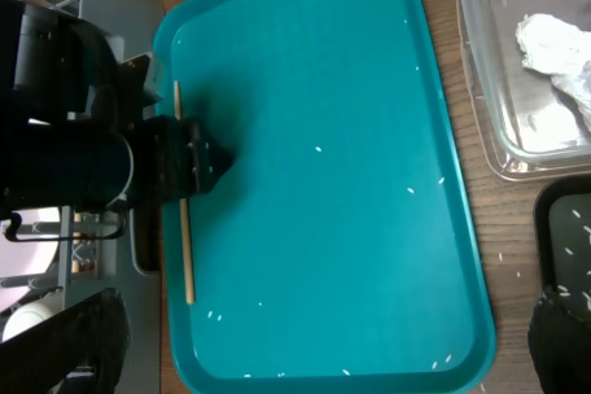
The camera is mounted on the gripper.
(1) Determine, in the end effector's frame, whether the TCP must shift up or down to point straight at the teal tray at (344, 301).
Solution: Down
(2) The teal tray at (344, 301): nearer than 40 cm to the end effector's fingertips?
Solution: Yes
